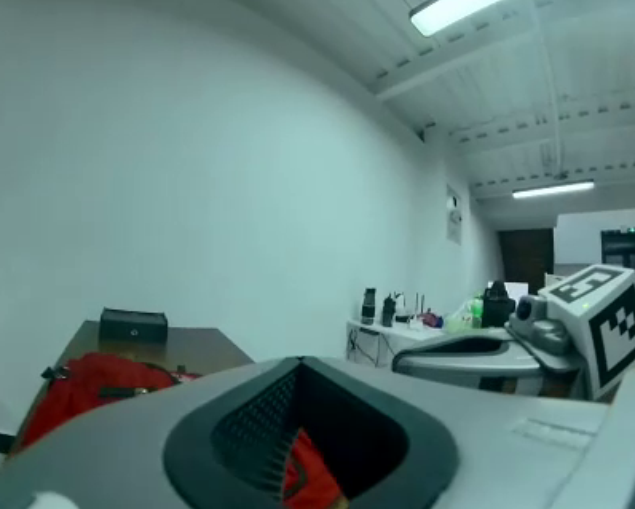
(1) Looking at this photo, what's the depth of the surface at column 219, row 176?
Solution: 43.3 inches or so.
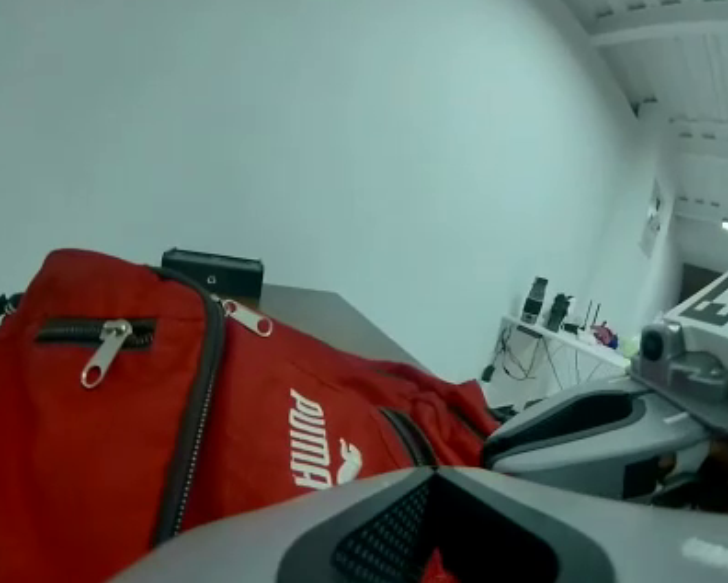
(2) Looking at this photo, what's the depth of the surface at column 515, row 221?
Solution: 50.6 inches or so.
